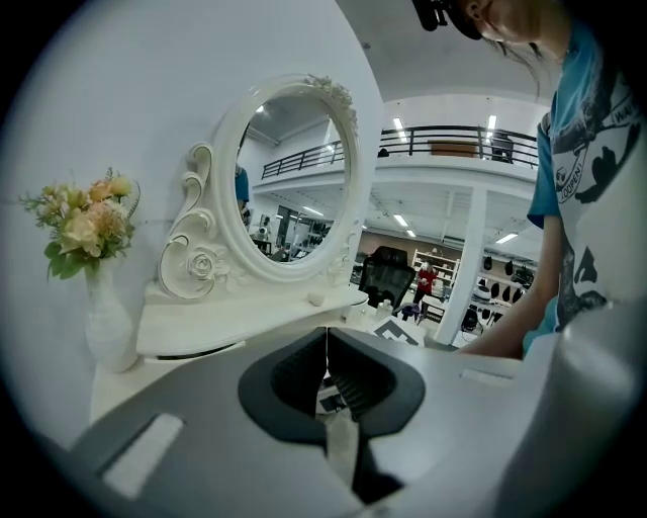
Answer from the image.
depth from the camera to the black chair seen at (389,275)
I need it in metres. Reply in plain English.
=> From the lens, the black chair seen at (389,275) is about 1.37 m away.
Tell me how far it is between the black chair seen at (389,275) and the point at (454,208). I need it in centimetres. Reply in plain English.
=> The black chair seen at (389,275) and the point at (454,208) are 302 cm apart.
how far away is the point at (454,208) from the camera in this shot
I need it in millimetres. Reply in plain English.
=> Along the camera's viewing axis, the point at (454,208) is 2798 mm out.
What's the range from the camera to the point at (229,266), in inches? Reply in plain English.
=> From the lens, the point at (229,266) is about 13 in away.
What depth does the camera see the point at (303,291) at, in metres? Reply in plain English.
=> Along the camera's viewing axis, the point at (303,291) is 0.52 m out.
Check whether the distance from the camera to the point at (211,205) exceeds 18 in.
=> No
